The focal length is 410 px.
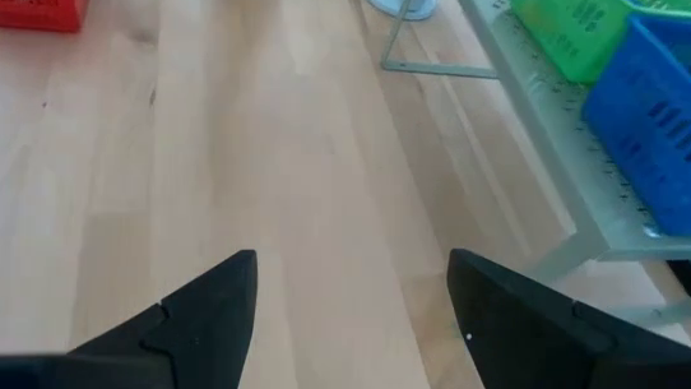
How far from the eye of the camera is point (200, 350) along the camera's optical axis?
0.216ft

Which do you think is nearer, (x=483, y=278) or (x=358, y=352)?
(x=483, y=278)

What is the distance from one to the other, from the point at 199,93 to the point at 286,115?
87 millimetres

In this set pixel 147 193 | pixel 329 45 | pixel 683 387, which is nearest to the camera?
pixel 683 387

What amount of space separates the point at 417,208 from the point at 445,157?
79 millimetres

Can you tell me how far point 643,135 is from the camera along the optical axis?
0.728 feet

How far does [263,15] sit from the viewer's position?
0.489 metres

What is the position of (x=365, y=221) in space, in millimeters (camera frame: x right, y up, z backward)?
(17, -23, -362)

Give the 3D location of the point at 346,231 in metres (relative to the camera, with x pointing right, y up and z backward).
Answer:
(0.000, -0.031, -0.352)

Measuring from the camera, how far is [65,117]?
341 mm

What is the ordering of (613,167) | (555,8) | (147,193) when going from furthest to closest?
(147,193), (555,8), (613,167)

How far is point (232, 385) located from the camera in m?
0.084

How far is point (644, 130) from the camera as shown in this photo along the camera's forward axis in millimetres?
221

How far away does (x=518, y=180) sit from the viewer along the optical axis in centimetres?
44.1

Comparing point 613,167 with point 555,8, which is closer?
point 613,167

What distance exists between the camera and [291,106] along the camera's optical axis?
1.367 ft

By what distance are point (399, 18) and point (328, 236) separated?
251 millimetres

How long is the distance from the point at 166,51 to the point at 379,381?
37.0 cm

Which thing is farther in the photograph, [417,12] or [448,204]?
[417,12]

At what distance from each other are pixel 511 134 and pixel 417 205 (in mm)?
172

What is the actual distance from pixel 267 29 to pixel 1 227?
1.082ft

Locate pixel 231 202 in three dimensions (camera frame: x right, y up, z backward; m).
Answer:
(-0.095, -0.006, -0.338)

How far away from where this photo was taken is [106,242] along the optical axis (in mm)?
291
